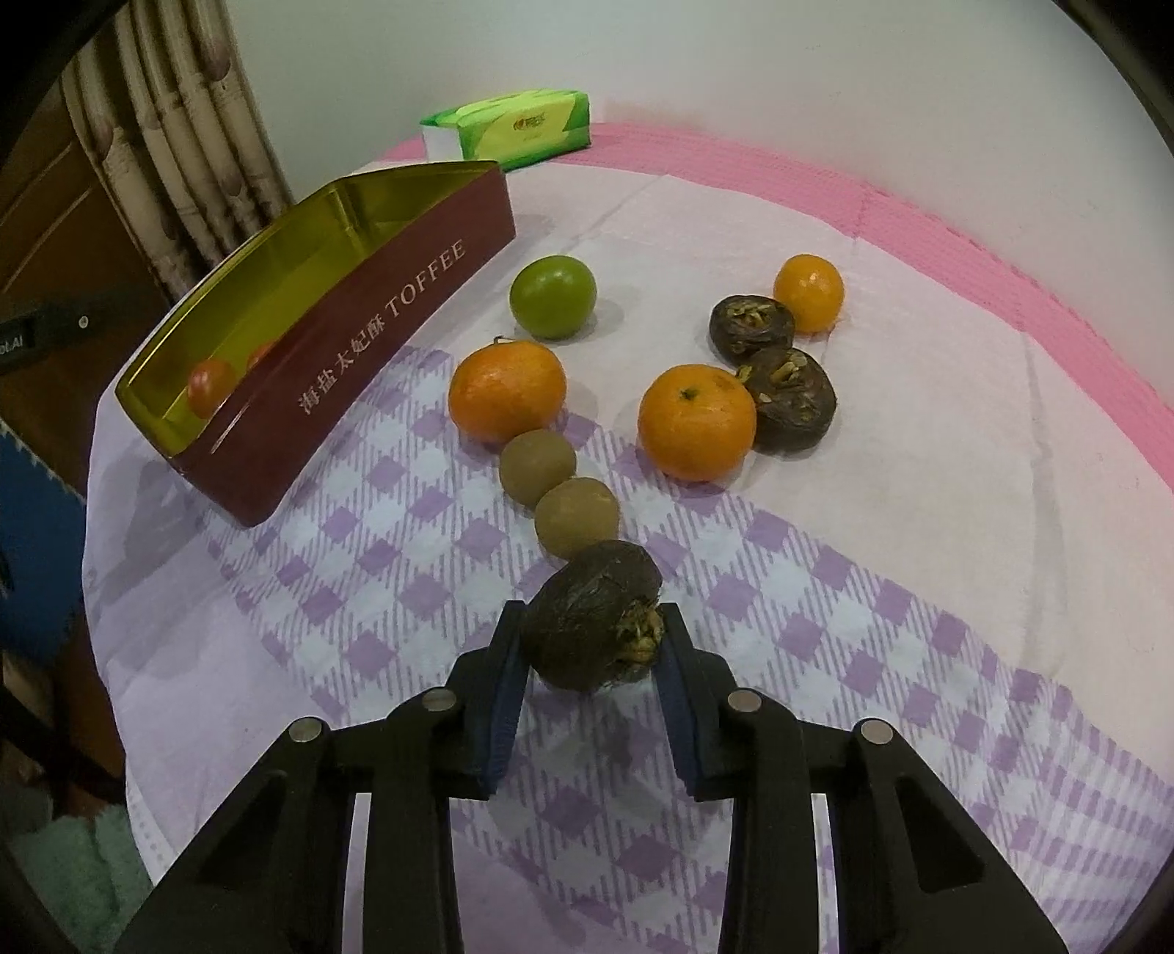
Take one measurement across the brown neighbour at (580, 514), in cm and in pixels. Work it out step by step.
Physical size ≈ 2.5 cm
Opposite edges: (536, 533), (616, 499)
Size in pixels = √((616 − 536)² + (533 − 499)²) = 87 px
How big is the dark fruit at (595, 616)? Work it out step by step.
Physical size ≈ 3.2 cm
Opposite edges: (522, 621), (659, 612)
Size in pixels = √((659 − 522)² + (621 − 612)²) = 137 px
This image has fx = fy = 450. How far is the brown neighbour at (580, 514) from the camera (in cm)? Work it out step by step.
Distance from the camera = focal length × physical size / size in pixels = 450 × 2.5 / 87 = 12.9 cm
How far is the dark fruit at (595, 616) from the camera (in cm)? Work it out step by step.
Distance from the camera = focal length × physical size / size in pixels = 450 × 3.2 / 137 = 10.5 cm
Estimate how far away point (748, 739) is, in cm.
6.7
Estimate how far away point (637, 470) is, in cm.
15.6
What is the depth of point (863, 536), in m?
0.137
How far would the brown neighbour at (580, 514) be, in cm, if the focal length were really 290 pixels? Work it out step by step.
Distance from the camera = focal length × physical size / size in pixels = 290 × 2.5 / 87 = 8.3 cm
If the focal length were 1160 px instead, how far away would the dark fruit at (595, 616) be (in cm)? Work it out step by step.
Distance from the camera = focal length × physical size / size in pixels = 1160 × 3.2 / 137 = 27.1 cm
